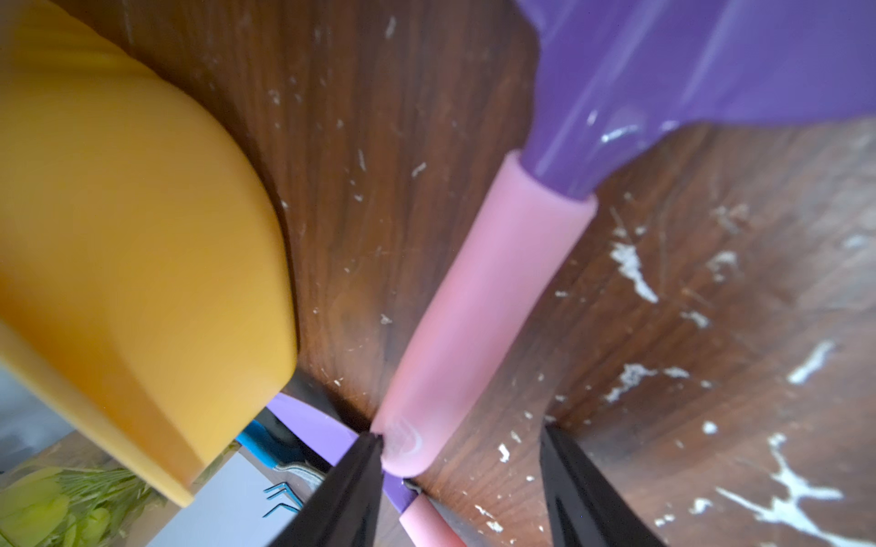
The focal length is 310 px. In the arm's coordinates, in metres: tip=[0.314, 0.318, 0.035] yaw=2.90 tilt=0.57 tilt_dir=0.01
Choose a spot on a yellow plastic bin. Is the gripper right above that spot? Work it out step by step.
Yellow plastic bin: pixel (147, 322)
Going straight down, the gripper lands at: (481, 403)
Error right in the picture ≈ -0.079 m
Error up in the picture ≈ 0.038 m
Picture right, in the arm's axes = (cos(yaw), sin(yaw)) = (cos(2.90), sin(2.90)) = (-0.971, 0.239)
Picture up, in the arm's axes = (-sin(yaw), cos(yaw)) = (-0.239, -0.971)
Move = error right × picture right + error up × picture up = -0.079 × (-0.971, 0.239) + 0.038 × (-0.239, -0.971) = (0.068, -0.056) m
New position = tip + move = (0.314, 0.318) + (0.068, -0.056) = (0.382, 0.262) m
Distance to move = √(0.068² + (-0.056)²) = 0.088 m
Lined up (within 0.02 m)? 0.088 ≥ 0.02, so no
